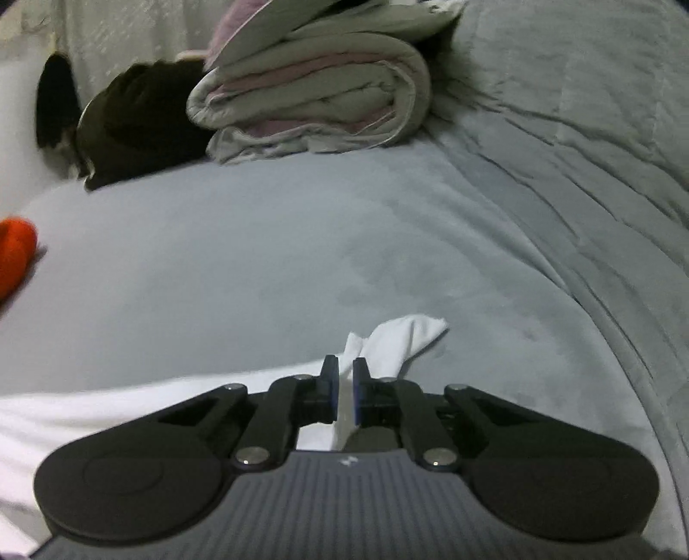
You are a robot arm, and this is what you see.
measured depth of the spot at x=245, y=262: 11 in
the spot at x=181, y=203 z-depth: 18 in
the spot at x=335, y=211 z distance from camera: 14 in
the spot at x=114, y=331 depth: 9 in
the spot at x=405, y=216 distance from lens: 13 in
